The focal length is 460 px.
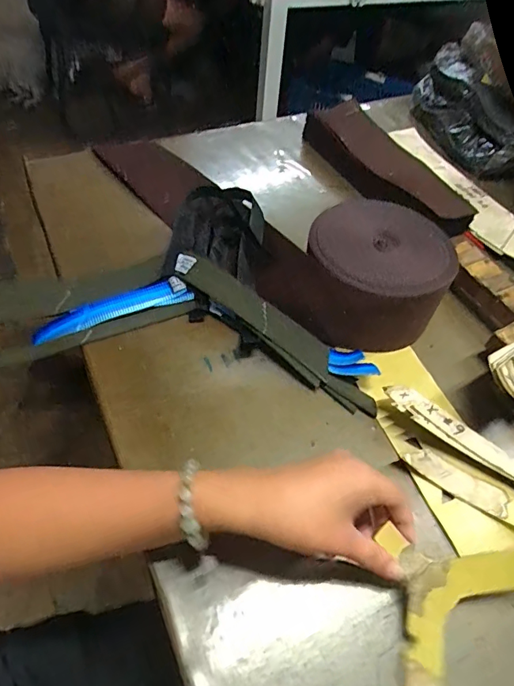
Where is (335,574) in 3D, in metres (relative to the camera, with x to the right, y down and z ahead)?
(0.058, 0.169, 0.336)

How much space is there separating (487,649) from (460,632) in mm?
20

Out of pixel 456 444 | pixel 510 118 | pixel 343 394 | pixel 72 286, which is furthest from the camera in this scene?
pixel 510 118

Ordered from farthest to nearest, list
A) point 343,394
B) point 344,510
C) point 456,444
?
point 343,394 → point 456,444 → point 344,510

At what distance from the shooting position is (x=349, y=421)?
0.418m

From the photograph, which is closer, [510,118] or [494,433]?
[494,433]

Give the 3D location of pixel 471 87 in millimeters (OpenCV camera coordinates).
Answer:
(323, -385, 693)

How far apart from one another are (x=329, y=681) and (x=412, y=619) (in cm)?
6.8

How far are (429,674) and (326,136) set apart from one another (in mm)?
636

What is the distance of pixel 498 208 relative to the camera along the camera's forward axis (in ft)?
2.057

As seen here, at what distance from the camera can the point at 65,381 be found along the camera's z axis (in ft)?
1.528

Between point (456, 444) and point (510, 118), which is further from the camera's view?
point (510, 118)

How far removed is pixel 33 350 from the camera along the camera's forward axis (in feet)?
1.450

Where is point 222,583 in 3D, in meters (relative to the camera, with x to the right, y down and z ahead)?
(-0.025, 0.172, 0.329)

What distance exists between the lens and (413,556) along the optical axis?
32.5cm

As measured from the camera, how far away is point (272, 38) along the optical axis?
49.66 inches

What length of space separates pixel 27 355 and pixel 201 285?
182mm

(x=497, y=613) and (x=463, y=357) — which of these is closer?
(x=497, y=613)

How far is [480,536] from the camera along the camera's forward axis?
1.187 ft

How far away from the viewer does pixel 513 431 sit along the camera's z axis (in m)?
0.419

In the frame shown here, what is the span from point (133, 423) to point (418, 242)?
31.0 centimetres

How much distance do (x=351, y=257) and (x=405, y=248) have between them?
5.5 cm

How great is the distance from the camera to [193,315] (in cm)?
47.8
